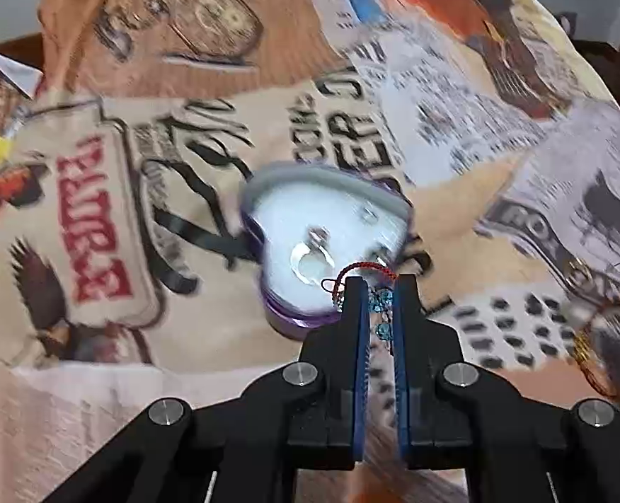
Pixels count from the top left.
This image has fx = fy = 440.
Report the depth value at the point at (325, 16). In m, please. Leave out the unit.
0.570
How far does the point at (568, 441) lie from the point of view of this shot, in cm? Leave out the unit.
6.3
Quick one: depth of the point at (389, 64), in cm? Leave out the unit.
38.9
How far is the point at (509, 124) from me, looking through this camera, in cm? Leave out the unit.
30.7
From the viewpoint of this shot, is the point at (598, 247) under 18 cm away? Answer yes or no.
No
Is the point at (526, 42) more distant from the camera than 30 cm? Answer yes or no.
Yes
